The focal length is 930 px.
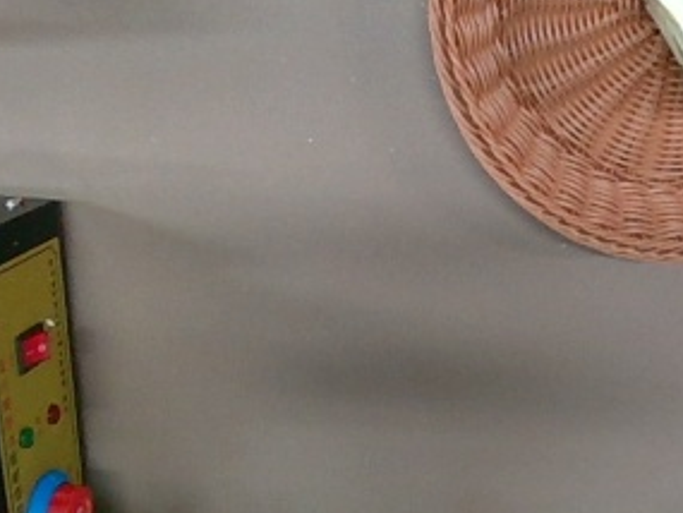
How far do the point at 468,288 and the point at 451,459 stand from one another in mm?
132

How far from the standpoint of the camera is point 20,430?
624 millimetres

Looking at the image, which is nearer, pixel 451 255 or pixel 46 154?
pixel 451 255

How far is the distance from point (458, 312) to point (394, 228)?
0.239 feet

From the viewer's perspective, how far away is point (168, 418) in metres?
0.707

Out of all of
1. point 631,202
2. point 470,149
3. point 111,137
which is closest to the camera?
point 631,202

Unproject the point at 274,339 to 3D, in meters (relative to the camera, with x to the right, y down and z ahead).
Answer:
(-0.045, 0.059, 0.672)

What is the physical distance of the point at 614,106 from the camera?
568mm

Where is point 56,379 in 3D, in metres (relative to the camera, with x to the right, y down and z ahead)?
(-0.190, 0.085, 0.668)

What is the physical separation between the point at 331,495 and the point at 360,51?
32.2cm

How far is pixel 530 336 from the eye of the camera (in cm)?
63.2

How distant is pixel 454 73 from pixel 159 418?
34.1 centimetres

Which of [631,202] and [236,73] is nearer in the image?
[631,202]

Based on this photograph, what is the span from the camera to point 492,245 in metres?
0.621

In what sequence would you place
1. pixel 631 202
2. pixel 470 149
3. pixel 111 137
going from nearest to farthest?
pixel 631 202 → pixel 470 149 → pixel 111 137

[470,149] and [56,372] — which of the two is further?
[56,372]

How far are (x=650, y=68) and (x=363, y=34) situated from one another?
18.1cm

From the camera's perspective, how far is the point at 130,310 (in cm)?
68.8

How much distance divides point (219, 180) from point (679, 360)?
1.102 ft

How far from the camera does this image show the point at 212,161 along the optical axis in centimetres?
64.6

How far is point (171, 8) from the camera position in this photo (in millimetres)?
625

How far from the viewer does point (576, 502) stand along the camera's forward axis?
65.9 centimetres

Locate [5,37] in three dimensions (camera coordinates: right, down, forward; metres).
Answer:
(-0.210, -0.138, 0.653)
